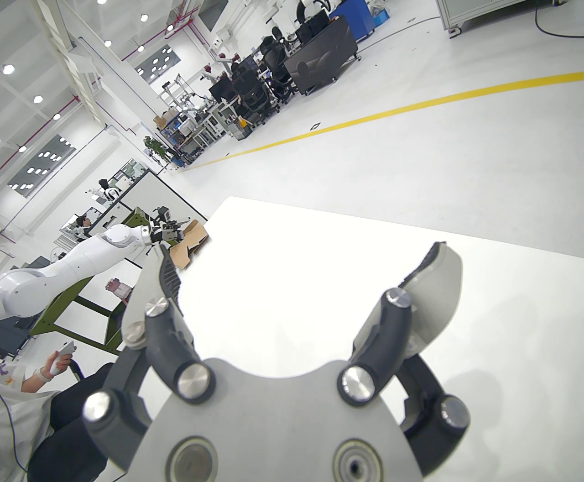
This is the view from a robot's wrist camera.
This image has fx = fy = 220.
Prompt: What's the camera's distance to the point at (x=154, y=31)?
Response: I'd estimate 198 inches.

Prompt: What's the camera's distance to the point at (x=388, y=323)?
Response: I'd estimate 3 inches.

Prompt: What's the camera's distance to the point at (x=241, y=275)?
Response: I'd estimate 19 inches.

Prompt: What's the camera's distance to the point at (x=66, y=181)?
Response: I'd estimate 171 inches.

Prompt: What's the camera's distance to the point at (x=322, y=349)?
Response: I'd estimate 11 inches.

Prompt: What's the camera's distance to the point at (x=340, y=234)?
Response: I'd estimate 15 inches.

